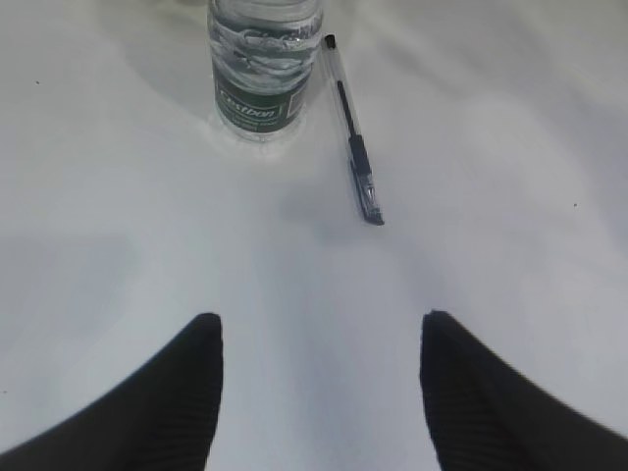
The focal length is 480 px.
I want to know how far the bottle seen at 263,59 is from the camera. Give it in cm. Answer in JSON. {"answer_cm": 24.5}
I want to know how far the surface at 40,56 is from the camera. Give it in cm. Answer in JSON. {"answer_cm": 33.8}
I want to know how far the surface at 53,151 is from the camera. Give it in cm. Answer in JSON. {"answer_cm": 32.4}
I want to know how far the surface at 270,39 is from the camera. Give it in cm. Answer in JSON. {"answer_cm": 23.5}
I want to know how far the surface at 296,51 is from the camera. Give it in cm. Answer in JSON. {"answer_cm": 24.6}
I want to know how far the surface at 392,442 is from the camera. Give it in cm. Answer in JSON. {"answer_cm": 31.3}
